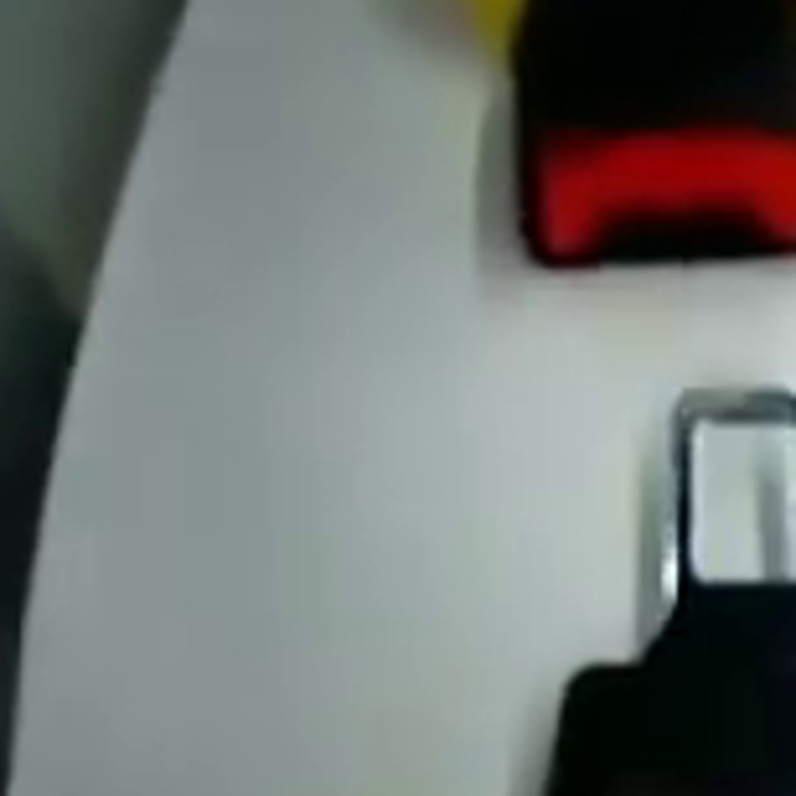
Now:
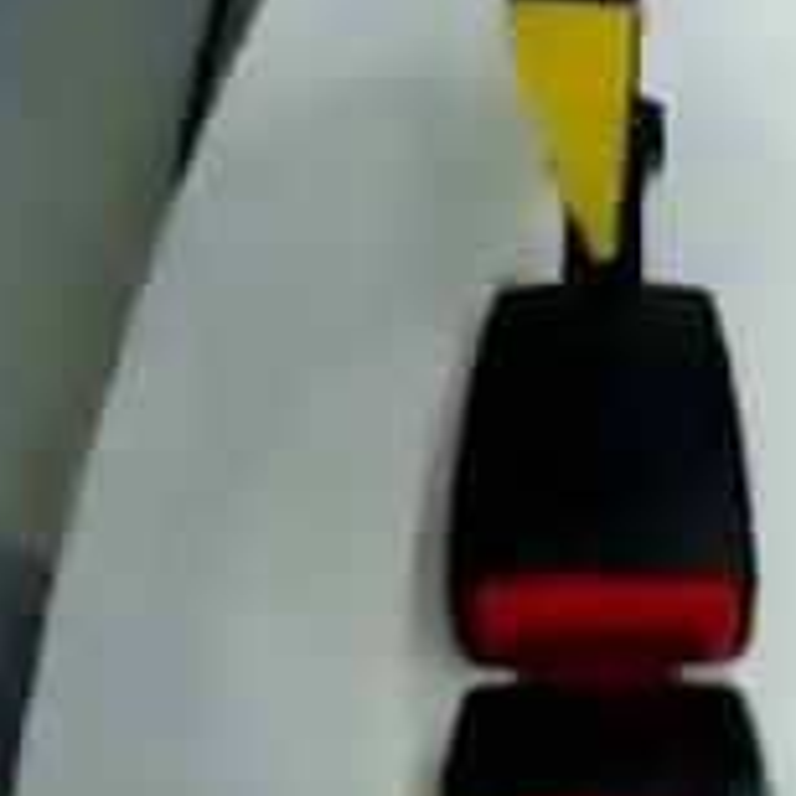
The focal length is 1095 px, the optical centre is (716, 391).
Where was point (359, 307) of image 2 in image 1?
out of view
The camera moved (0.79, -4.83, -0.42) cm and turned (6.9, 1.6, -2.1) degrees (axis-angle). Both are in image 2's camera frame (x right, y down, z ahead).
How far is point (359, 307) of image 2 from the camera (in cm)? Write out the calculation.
Match in image 1: out of view, so can't triangulate
Estimated depth ≈ 22.8 cm
